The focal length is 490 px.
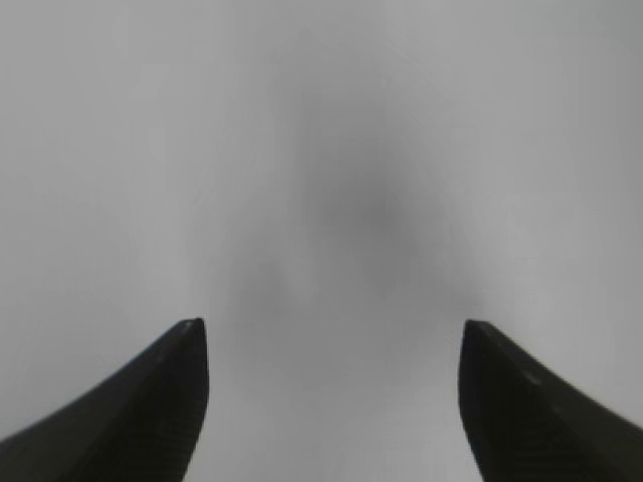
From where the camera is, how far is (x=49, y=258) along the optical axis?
0.26 m

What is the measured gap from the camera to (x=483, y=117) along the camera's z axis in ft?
0.74

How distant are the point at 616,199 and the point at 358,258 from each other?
0.11 m

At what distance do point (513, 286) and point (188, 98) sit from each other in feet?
0.60

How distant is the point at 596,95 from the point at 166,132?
0.20 m

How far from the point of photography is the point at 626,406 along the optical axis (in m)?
0.20

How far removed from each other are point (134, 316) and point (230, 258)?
0.187 feet

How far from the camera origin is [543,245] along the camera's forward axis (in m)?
0.21

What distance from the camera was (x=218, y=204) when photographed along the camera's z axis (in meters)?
0.24

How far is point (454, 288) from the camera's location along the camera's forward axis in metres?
0.22

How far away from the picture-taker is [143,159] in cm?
25.5

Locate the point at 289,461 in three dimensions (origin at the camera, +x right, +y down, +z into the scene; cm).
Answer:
(-1.6, 10.6, 22.5)

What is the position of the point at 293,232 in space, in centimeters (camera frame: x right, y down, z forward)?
(-1.5, 0.3, 23.6)

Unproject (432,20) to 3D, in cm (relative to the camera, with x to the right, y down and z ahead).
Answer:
(5.1, -9.7, 23.4)

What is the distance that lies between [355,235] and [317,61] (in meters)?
0.09

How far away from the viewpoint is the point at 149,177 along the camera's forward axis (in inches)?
9.98

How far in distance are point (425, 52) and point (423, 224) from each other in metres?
0.08

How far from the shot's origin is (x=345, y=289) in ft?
0.75
